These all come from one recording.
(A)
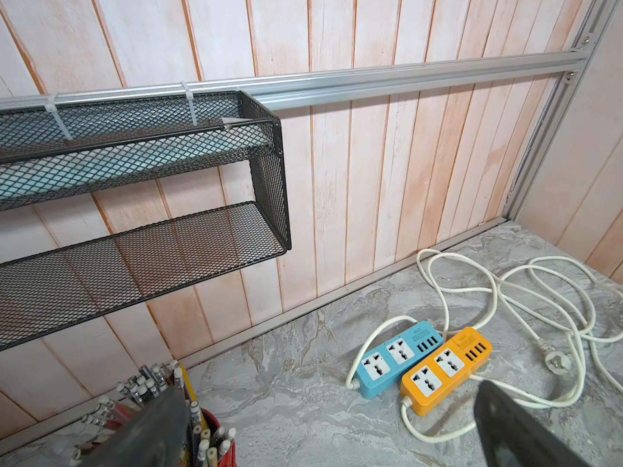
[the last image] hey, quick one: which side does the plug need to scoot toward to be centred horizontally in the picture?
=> left
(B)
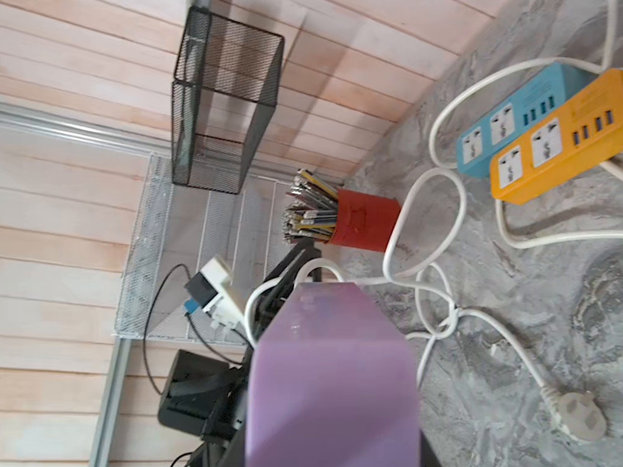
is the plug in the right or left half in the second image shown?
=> right
